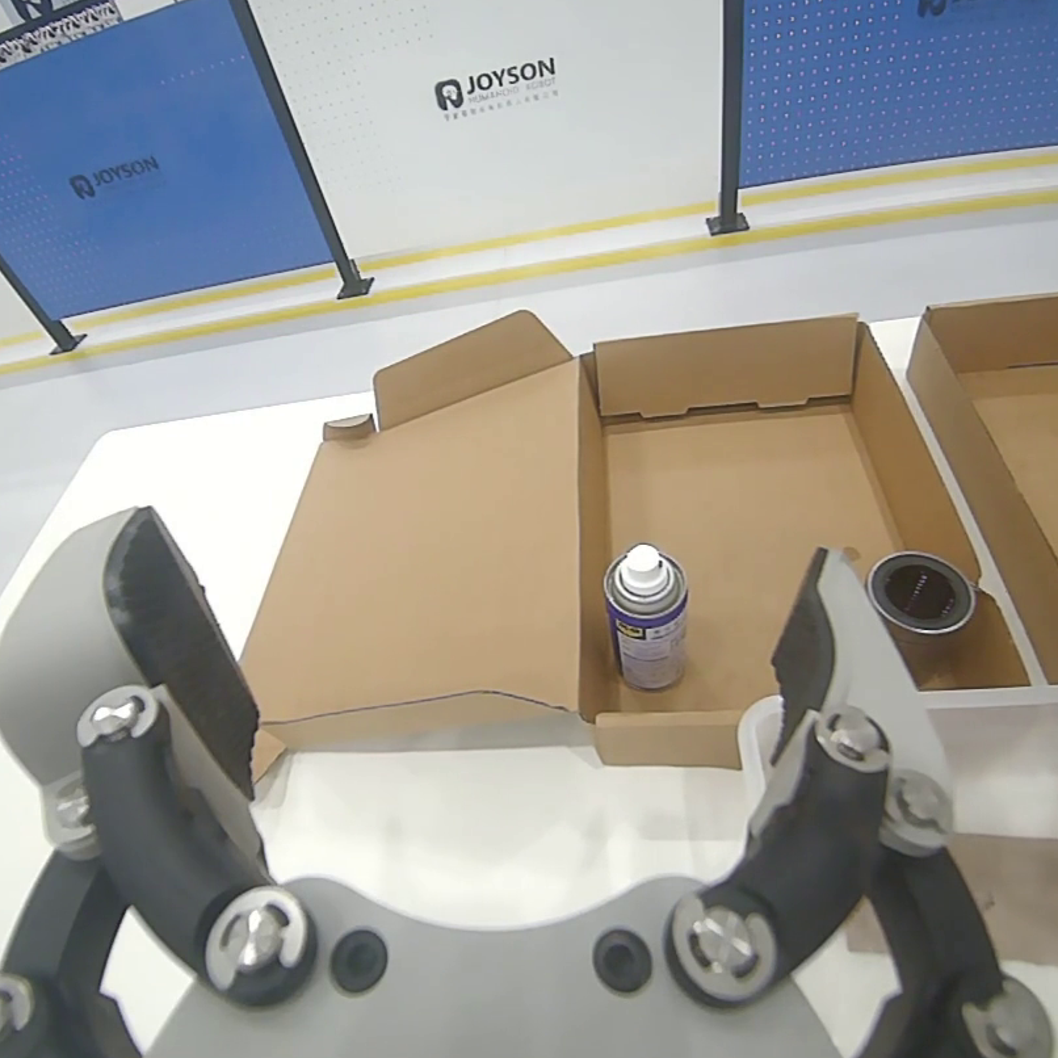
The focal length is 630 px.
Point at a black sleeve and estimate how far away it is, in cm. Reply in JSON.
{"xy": [923, 596], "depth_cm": 33.0}
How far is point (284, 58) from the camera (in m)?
2.005
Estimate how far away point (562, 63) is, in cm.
197.2
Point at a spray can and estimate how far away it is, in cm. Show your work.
Position in the image: (645, 617)
Edge pixels: (608, 617), (687, 617)
Span in the image = 687 - 608 = 79 px
Physical span ~ 4.1 cm
Depth = focal length * physical span / span in the image = 630 * 4.1 / 79 = 32.7 cm
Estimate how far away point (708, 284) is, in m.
2.019
